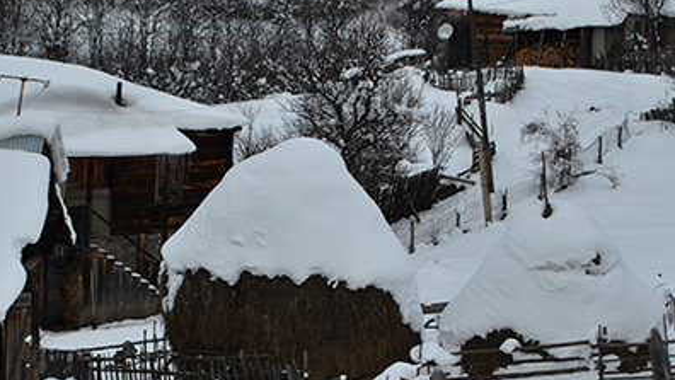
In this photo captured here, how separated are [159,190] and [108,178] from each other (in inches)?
67.2

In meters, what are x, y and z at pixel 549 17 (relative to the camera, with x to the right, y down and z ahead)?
(12.01, -9.79, 57.65)

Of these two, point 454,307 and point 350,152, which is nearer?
point 454,307

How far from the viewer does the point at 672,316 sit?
66.9ft

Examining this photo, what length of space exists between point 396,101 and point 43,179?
943 inches

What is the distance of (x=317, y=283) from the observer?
1766cm

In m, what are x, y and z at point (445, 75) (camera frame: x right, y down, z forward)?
(5.62, -5.97, 52.66)

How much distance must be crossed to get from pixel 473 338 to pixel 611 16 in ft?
145

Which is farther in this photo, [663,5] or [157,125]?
[663,5]

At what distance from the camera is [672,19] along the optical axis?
2333 inches

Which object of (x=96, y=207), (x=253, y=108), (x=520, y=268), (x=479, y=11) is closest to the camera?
(x=520, y=268)

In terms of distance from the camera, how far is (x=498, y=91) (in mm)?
46498

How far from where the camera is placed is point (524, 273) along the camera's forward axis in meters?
16.6

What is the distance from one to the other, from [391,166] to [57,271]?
12224 mm

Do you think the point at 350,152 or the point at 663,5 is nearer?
the point at 350,152

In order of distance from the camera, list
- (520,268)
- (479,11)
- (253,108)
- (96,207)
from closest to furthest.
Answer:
1. (520,268)
2. (96,207)
3. (253,108)
4. (479,11)

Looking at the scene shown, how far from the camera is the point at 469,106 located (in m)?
45.6

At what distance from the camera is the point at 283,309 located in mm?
17575

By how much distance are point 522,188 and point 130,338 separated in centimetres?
1550

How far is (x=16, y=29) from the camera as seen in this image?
186ft

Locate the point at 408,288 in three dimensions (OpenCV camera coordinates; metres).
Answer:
(1.26, 1.78, 18.14)

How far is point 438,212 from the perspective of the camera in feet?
120

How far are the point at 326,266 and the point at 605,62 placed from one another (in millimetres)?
41175
